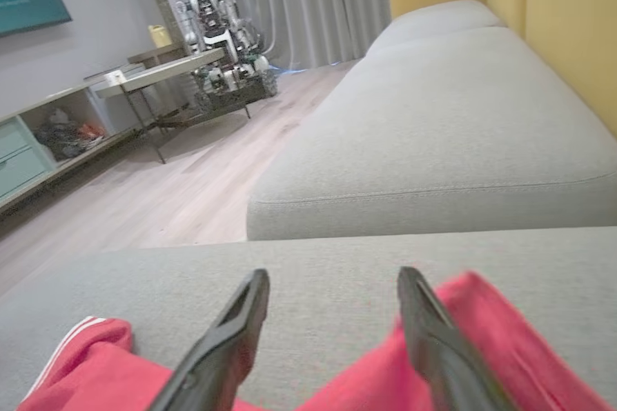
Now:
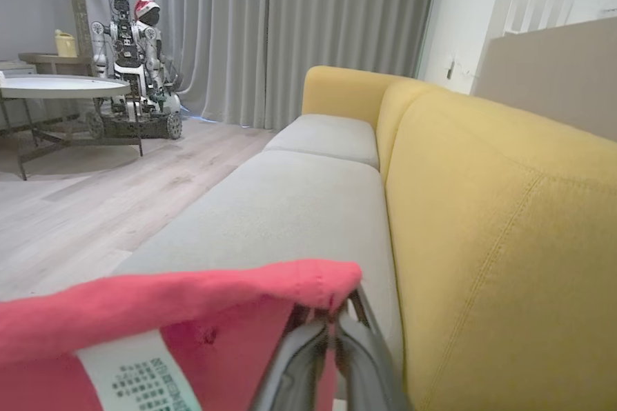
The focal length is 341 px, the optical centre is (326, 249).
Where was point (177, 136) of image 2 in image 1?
[274, 92]
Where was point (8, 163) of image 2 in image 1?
[148, 154]
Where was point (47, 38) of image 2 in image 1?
[144, 37]
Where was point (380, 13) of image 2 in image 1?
out of view
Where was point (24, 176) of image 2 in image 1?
[163, 160]
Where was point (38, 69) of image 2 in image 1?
[146, 66]
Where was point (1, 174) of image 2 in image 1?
[145, 164]
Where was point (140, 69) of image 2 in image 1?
[226, 35]
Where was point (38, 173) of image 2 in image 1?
[173, 155]
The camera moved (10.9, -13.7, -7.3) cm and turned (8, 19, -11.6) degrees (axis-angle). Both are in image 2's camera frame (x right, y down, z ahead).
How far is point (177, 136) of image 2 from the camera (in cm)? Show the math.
In image 1: (274, 92)
Lens distortion: small
With the camera's turn undone = (274, 92) rotated by (-8, -19, 11.6) degrees = (186, 116)
Disparity in y = 116 − 136 = -20 px
Pixels from centre = 116 − 249 = -133 px
Depth = (focal length × move down − pixels from centre × move ahead) ÷ disparity = (341 × (-13.7) − (-133) × (-7.3)) ÷ (-20) = (-4671.7 − 970.9) ÷ (-20) = -5642.6 ÷ (-20) = 282.1 cm
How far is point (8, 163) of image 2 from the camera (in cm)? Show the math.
In image 1: (148, 154)
Lens distortion: too large to triangulate
Depth by eye ≈ 191.9 cm
